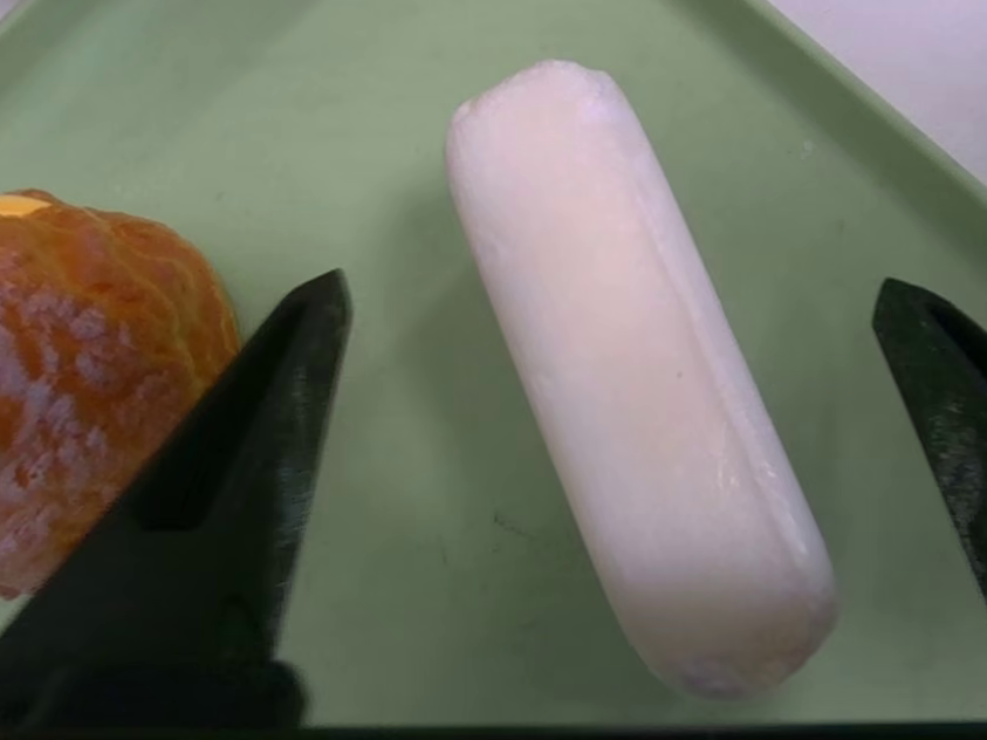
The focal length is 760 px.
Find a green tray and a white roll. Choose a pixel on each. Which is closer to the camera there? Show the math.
Green tray: pixel (218, 88), depth ≈ 16.9 cm
White roll: pixel (665, 449), depth ≈ 9.0 cm
Depths: 9.0 < 16.9
Closer: white roll
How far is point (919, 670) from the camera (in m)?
0.140
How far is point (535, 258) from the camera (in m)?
0.095
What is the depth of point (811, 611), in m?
0.089
